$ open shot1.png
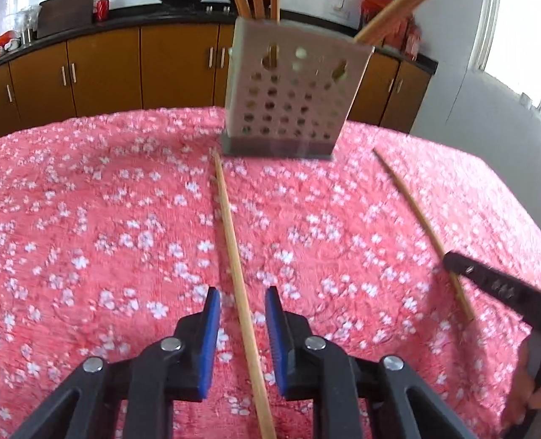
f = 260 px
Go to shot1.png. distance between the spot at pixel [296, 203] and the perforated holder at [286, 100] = 3.9 inches
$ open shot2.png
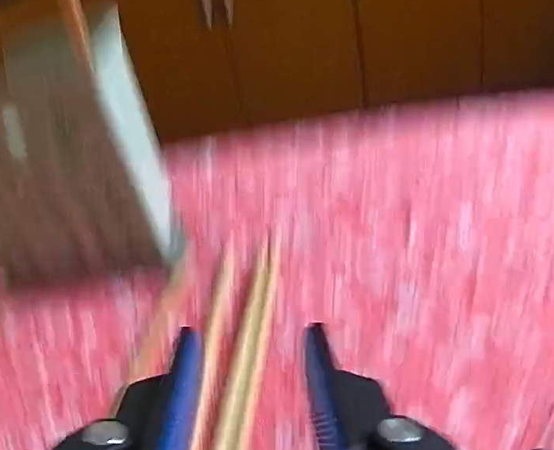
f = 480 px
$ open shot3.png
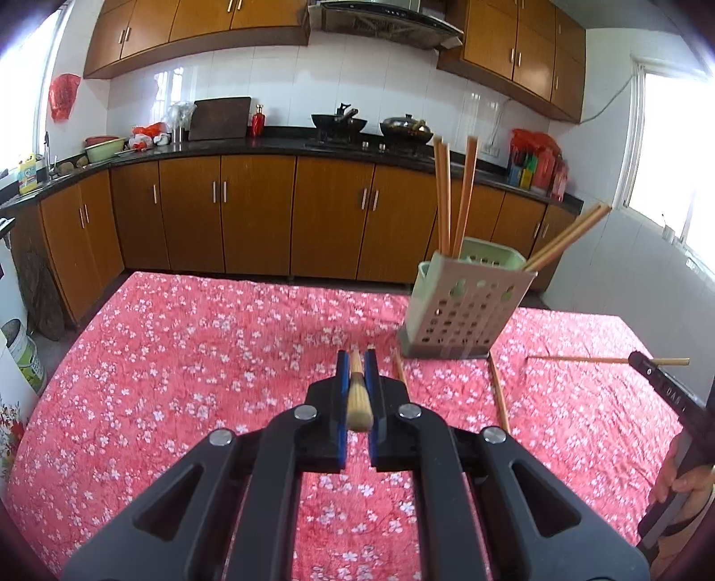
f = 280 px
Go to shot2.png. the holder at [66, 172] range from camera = 9.1 inches
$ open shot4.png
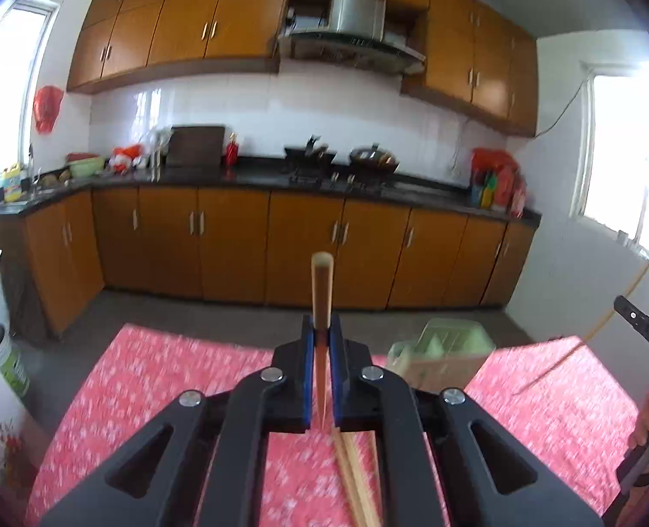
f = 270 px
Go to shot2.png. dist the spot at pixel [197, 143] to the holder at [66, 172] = 50.4 inches
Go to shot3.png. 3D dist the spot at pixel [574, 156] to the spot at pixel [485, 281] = 85.2 inches
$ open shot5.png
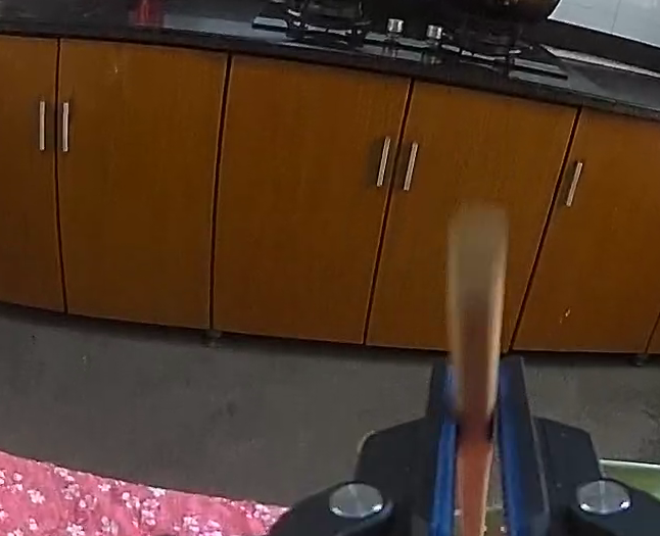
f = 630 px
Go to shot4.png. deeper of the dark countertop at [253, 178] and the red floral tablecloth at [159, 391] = the dark countertop
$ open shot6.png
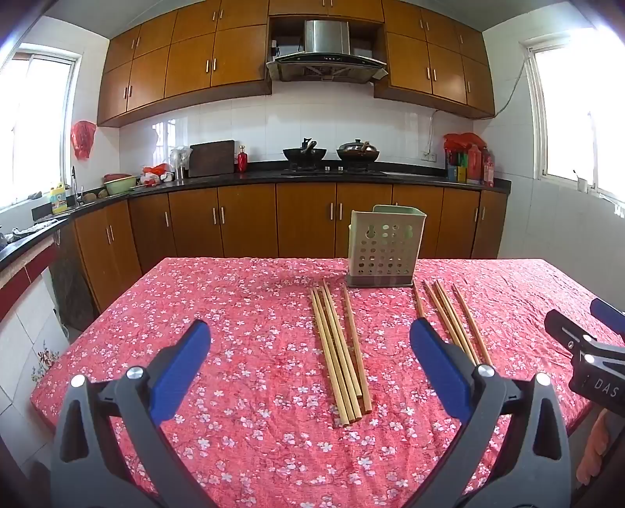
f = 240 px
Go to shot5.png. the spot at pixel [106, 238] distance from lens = 54.8 inches
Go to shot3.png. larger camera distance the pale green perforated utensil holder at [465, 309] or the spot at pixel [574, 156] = the spot at pixel [574, 156]
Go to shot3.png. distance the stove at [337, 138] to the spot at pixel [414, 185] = 19.9 inches
